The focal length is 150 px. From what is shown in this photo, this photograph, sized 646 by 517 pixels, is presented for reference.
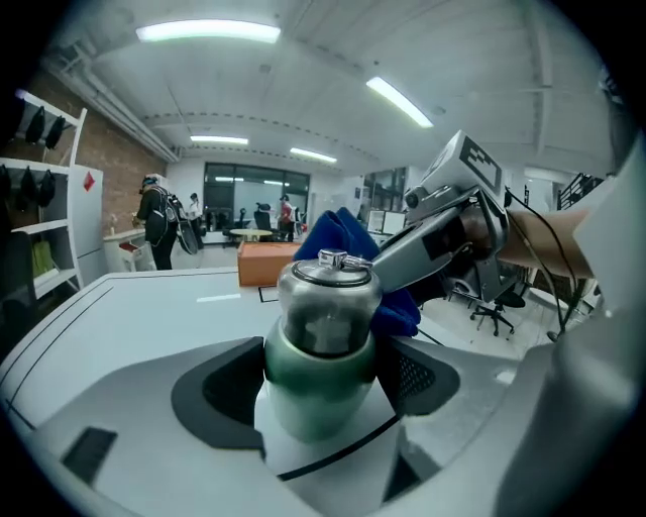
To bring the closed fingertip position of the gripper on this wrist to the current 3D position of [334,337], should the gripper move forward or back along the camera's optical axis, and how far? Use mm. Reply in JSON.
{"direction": "back", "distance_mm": 34}

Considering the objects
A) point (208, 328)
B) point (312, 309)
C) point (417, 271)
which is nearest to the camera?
point (312, 309)

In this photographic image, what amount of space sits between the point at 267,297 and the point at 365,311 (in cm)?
26.0

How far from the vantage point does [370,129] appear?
2.412 metres

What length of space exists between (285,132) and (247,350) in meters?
3.907

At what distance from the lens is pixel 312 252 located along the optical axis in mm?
109

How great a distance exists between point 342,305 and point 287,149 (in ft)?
15.760

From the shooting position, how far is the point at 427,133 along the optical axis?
201.3cm

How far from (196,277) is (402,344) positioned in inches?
17.98

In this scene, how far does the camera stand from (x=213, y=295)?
10.77 inches

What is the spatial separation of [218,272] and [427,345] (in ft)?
1.550

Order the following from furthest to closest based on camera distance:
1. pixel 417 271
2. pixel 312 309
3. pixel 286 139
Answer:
1. pixel 286 139
2. pixel 417 271
3. pixel 312 309

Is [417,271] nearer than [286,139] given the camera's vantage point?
Yes

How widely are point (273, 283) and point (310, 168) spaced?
5.338 metres

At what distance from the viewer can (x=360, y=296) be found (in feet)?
0.244

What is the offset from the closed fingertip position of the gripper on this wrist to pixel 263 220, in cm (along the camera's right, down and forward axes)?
(-104.3, -77.1, 248.1)

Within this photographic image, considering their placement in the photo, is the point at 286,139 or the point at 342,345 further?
the point at 286,139

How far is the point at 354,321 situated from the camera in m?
0.076

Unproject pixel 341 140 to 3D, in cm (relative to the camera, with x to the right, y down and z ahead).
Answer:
(47.3, -285.8, 307.6)

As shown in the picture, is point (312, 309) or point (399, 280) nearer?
point (312, 309)

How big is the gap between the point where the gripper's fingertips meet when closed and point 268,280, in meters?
0.267

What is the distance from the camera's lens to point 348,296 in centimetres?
7.3

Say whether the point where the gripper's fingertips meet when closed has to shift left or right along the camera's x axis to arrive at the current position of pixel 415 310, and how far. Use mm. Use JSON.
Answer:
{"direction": "right", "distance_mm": 70}

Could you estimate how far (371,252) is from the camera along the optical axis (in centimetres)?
12.2

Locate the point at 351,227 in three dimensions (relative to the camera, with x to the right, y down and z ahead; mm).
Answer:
(25, -27, 124)

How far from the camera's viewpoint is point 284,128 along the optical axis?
2.640m

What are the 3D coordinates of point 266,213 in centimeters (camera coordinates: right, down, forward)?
(-98.7, -85.0, 260.1)
